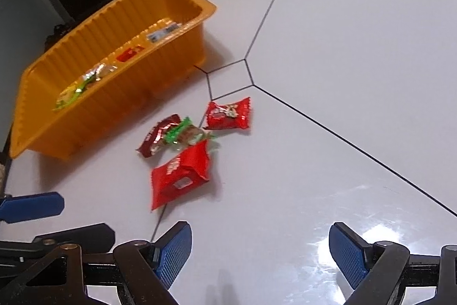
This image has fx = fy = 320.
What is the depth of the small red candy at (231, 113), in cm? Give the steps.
Real size ≈ 3.9 cm
Edges: (206, 114), (249, 113)
Apparent size = sqrt((249 - 206)^2 + (114 - 113)^2) = 43 px
Distance = focal length * real size / apparent size = 320 * 3.9 / 43 = 29.0 cm
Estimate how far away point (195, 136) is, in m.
0.27
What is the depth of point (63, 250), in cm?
7.9
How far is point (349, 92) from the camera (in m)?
0.28
